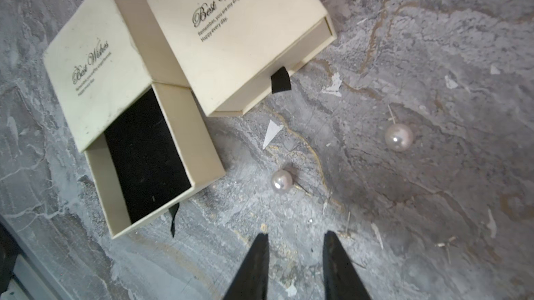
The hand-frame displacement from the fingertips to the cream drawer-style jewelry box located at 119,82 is 114 mm left, 42 mm up and 75 mm forward.
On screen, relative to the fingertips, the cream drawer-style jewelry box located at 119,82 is higher.
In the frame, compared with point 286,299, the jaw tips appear higher.
